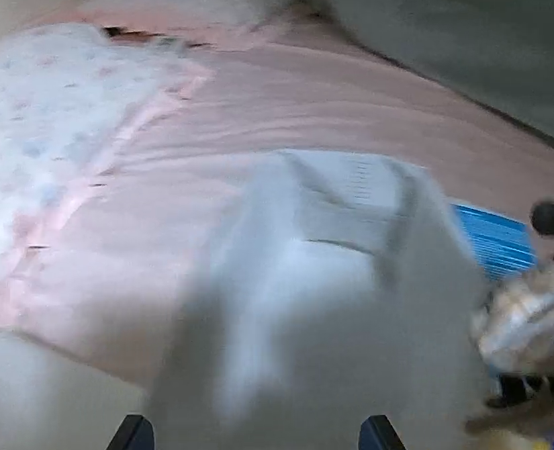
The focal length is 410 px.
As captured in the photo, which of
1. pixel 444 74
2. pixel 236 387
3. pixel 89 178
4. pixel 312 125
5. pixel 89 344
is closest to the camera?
pixel 236 387

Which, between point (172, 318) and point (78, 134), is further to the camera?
point (78, 134)

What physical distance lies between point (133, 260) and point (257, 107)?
0.881ft

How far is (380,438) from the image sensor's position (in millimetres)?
91

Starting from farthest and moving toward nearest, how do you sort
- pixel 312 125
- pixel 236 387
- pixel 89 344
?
pixel 312 125
pixel 89 344
pixel 236 387

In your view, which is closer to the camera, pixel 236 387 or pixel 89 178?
pixel 236 387

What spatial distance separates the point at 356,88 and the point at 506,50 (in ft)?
0.805

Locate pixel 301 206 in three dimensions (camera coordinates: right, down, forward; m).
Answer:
(0.018, -0.014, 0.312)

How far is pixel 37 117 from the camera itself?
15.72 inches

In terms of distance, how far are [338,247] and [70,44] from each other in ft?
1.509

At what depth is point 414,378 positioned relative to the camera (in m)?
0.247

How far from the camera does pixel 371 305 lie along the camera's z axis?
29.1 cm

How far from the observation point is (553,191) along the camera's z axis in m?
0.419

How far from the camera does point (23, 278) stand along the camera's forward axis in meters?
0.317

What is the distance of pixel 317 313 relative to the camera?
0.287 m

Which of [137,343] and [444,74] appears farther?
[444,74]

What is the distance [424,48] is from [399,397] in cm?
55.2

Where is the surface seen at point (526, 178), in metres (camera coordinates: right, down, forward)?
(0.296, -0.071, 0.431)

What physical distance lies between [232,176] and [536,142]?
1.390 feet

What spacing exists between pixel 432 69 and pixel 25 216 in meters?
0.585

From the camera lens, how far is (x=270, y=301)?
11.52 inches

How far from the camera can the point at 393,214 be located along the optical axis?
0.943ft

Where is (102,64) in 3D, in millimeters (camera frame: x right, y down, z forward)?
(-217, -219, 476)
